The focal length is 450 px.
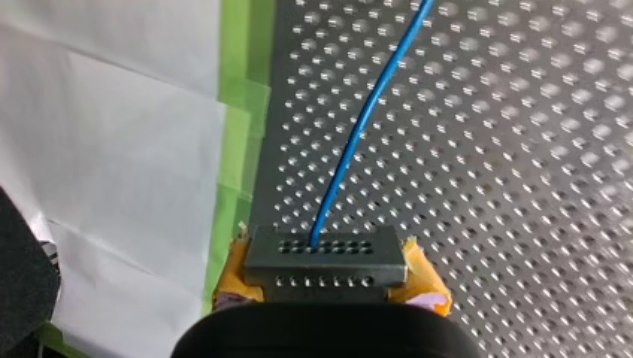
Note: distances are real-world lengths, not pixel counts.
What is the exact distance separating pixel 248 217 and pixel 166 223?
11.6 centimetres

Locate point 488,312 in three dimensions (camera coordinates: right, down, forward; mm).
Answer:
(144, 102, 381)

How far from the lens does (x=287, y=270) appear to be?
0.369ft

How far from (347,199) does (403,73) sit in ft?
0.385

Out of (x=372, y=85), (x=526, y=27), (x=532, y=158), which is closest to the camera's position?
(x=526, y=27)

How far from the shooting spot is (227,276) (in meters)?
0.116

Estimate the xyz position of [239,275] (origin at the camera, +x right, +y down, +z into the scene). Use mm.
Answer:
(-21, 22, 117)

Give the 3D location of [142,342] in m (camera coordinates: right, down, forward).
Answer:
(-0.230, 0.198, 0.592)

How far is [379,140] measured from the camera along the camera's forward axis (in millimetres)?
363

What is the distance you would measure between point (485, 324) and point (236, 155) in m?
0.268

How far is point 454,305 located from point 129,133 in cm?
36.6

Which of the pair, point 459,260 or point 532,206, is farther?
point 459,260

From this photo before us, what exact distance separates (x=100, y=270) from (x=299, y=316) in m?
0.593

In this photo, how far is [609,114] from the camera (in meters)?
0.295

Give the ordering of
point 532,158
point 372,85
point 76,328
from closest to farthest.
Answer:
point 532,158 → point 372,85 → point 76,328

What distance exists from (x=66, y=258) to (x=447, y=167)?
54.9cm

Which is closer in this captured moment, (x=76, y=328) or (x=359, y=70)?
(x=359, y=70)

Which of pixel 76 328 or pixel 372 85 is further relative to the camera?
pixel 76 328

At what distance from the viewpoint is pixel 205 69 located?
405mm

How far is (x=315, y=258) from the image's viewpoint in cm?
11.5

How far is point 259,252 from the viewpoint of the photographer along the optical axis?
0.386 feet

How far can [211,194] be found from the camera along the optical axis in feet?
1.492

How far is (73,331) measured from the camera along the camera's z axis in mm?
654
